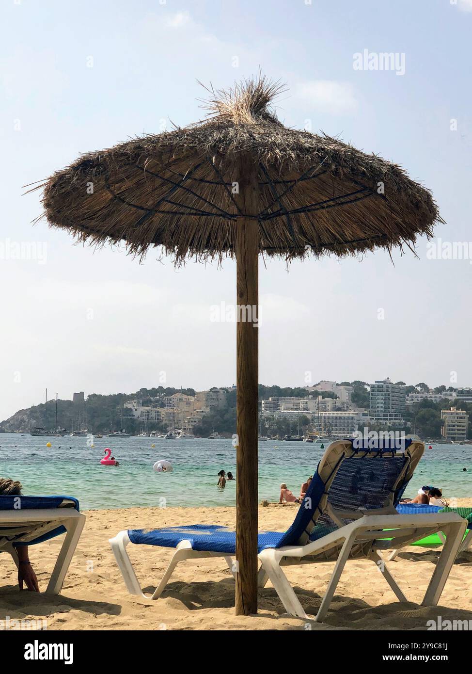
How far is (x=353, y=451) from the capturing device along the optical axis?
367cm

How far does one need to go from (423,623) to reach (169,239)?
3.46m

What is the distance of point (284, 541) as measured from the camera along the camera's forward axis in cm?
376

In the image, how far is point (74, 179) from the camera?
3811 millimetres

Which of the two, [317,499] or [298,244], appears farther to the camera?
[298,244]

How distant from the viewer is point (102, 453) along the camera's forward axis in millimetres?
56562

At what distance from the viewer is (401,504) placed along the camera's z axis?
717 centimetres

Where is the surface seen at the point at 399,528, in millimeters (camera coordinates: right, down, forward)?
(945, 1108, 3709)

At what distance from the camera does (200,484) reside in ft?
96.4

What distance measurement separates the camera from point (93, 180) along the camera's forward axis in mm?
3807

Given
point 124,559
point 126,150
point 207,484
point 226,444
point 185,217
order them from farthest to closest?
point 226,444, point 207,484, point 185,217, point 124,559, point 126,150

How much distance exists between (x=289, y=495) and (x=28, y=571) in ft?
38.0

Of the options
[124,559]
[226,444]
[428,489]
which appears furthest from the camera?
[226,444]

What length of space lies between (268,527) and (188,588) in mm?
4938

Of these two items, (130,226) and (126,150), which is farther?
(130,226)

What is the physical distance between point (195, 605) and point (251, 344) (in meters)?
1.77

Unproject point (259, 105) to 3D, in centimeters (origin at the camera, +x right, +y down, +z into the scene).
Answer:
(16, -164, 452)

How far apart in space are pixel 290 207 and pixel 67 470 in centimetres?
3671

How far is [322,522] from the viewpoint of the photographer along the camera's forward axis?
3.77 metres

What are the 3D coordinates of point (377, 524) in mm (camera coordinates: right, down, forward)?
(767, 1016, 3465)

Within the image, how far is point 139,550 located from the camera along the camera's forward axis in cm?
673

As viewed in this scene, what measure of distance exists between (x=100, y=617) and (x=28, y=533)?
84cm

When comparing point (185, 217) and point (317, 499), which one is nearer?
point (317, 499)
